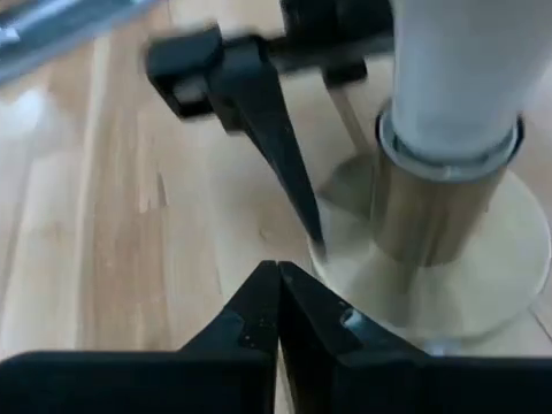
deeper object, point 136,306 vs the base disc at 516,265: point 136,306
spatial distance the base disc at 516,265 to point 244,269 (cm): 11.6
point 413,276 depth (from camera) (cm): 16.4
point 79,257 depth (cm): 21.0
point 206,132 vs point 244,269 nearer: point 244,269
